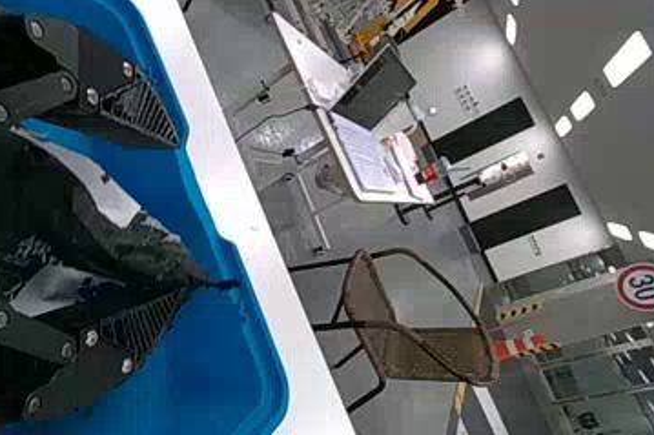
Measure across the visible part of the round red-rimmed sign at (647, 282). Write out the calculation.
True size ~ 45.4 cm
Edges: (647, 263), (647, 310)
Size in pixels = 310 - 263 = 47 px
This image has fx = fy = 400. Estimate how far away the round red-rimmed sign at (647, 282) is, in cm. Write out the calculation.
Distance = focal length * true size / size in pixels = 400 * 45.4 / 47 = 386.4 cm
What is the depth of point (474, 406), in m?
3.763
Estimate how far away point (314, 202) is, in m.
2.463
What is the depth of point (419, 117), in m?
1.416
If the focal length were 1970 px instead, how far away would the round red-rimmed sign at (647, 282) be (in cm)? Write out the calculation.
Distance = focal length * true size / size in pixels = 1970 * 45.4 / 47 = 1902.9 cm
